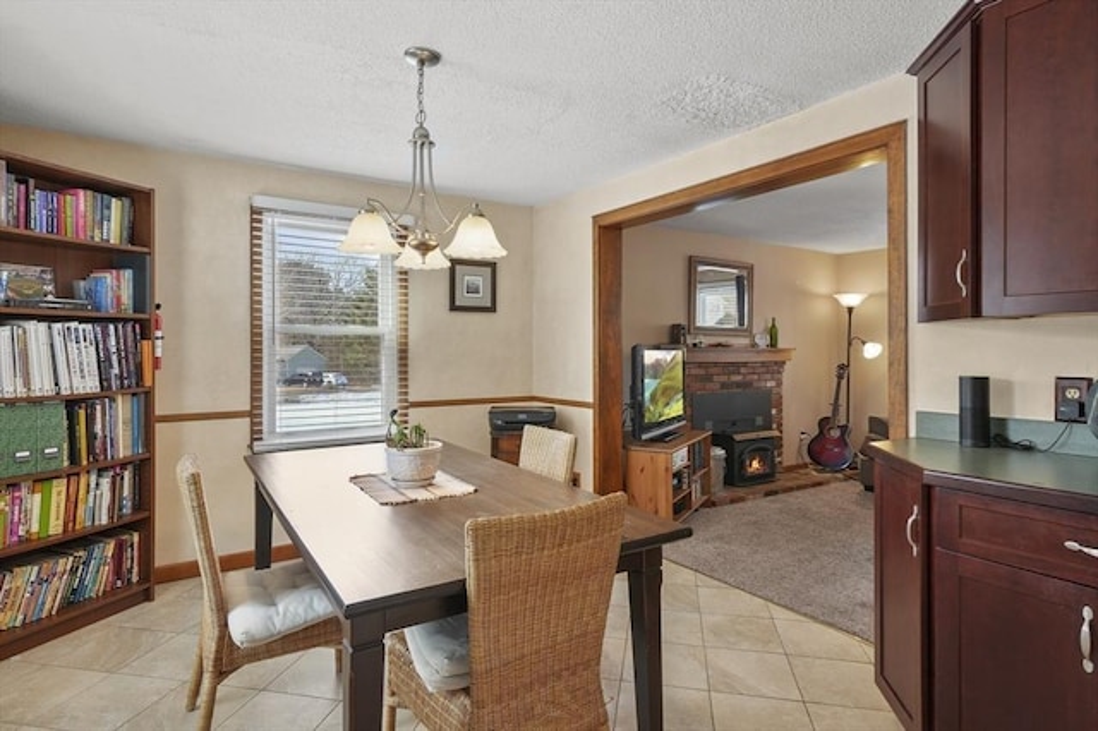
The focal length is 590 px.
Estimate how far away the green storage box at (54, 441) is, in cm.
266.0
